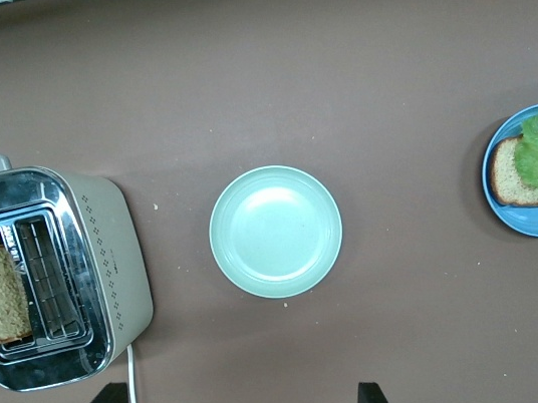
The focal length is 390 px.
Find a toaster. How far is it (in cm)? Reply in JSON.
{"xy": [63, 225], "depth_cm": 42.2}
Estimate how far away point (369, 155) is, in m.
0.597
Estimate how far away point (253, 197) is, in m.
0.594
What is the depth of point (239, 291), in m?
0.615
